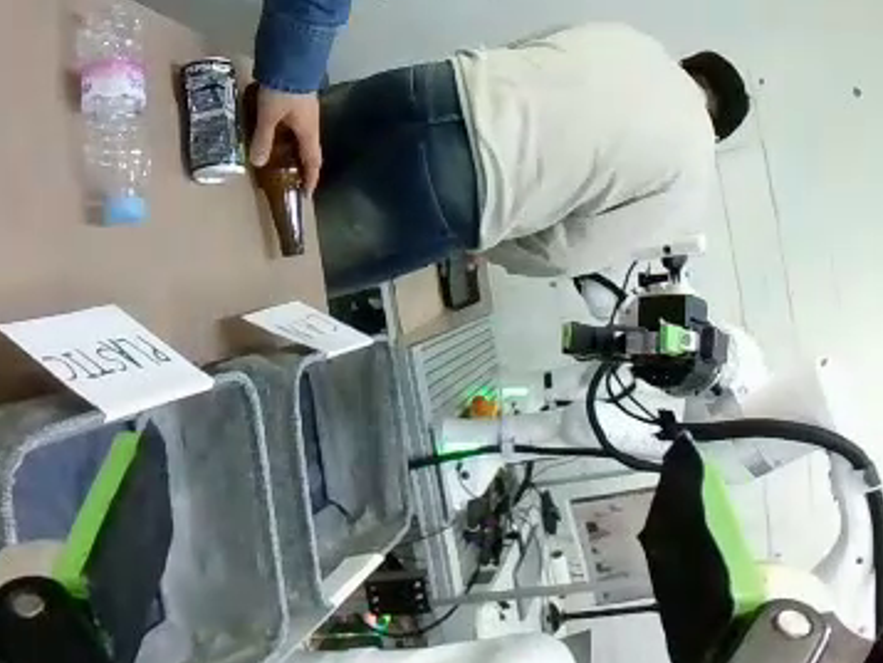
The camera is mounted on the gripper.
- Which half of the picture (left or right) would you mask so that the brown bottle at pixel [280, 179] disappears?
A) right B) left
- B) left
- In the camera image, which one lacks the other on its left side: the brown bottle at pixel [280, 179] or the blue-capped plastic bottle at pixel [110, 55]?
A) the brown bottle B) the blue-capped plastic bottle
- B) the blue-capped plastic bottle
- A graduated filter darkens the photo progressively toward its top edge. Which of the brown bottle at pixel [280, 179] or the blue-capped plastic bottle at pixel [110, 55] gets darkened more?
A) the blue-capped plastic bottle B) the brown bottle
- A) the blue-capped plastic bottle
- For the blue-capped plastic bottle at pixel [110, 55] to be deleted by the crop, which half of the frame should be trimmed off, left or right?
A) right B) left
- B) left
